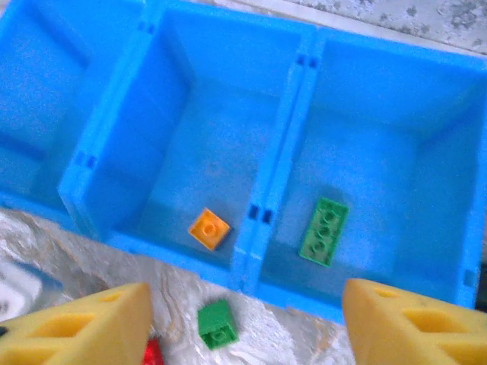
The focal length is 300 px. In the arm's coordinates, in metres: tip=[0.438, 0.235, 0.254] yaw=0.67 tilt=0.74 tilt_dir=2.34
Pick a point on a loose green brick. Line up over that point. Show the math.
Loose green brick: pixel (217, 323)
Where the gripper would land: (266, 280)
Offset right in the picture ~ -0.049 m
Offset up in the picture ~ -0.039 m
Picture right, in the arm's axes = (cos(yaw), sin(yaw)) = (cos(0.67), sin(0.67)) = (0.784, 0.621)
Picture up, in the arm's axes = (-sin(yaw), cos(yaw)) = (-0.621, 0.784)
Move = offset right * picture right + offset up * picture up = -0.049 * (0.784, 0.621) + (-0.039) * (-0.621, 0.784) = (-0.014, -0.061) m
New position = tip + move = (0.438, 0.235) + (-0.014, -0.061) = (0.424, 0.174) m
Distance to move = sqrt((-0.014)**2 + (-0.061)**2) = 0.063 m
Already lined up (within 0.02 m)? 0.063 >= 0.02, so no
